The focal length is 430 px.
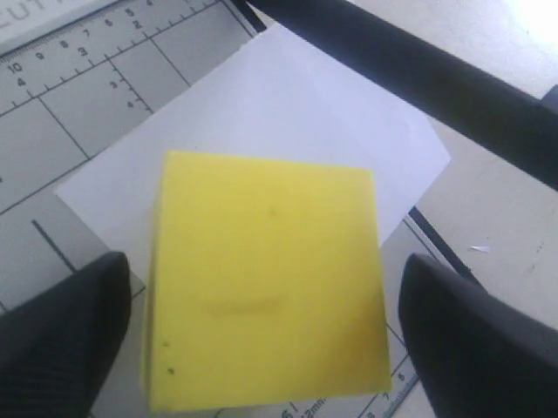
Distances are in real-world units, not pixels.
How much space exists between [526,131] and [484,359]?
82 millimetres

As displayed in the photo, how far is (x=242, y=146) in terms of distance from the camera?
0.591 ft

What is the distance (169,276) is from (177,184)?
0.87 inches

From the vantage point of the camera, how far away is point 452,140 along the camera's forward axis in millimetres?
259

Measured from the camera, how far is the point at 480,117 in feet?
0.462

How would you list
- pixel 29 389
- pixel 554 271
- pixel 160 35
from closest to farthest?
1. pixel 29 389
2. pixel 160 35
3. pixel 554 271

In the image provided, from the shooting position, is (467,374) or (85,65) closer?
(467,374)

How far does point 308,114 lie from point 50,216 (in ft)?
0.366

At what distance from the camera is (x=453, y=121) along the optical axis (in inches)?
5.90

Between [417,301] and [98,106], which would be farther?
[98,106]

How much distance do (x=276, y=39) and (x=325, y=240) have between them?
12.1cm

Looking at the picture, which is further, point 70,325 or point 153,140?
point 153,140

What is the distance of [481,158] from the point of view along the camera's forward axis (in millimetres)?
261

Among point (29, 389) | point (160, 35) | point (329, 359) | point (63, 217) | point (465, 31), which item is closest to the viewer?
point (29, 389)

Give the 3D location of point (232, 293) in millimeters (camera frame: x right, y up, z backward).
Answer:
(-11, -24, -101)

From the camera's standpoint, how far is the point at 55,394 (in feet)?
0.238

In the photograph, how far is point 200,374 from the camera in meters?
0.094

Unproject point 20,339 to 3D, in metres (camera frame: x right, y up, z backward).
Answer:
(-0.043, -0.025, -0.072)

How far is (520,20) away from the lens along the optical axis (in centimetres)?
30.7

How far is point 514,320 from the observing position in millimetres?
81

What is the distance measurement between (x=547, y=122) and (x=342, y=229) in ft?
0.232

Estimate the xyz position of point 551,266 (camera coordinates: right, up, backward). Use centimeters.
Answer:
(15.9, -4.5, -25.2)
